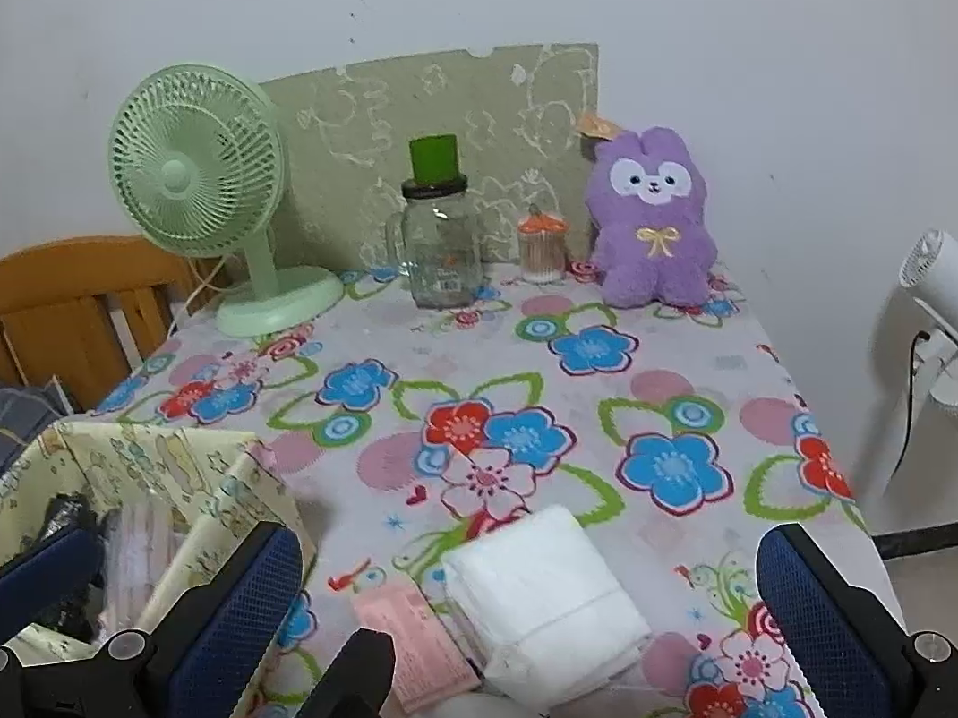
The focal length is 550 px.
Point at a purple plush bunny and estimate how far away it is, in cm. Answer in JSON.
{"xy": [648, 224], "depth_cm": 56.5}
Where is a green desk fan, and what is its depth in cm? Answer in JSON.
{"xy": [199, 177], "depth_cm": 45.3}
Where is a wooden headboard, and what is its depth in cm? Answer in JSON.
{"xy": [58, 303], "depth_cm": 75.8}
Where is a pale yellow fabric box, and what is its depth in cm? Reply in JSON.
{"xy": [175, 473], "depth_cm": 28.3}
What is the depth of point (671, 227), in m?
0.564
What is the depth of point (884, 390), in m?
0.798
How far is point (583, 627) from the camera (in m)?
0.222
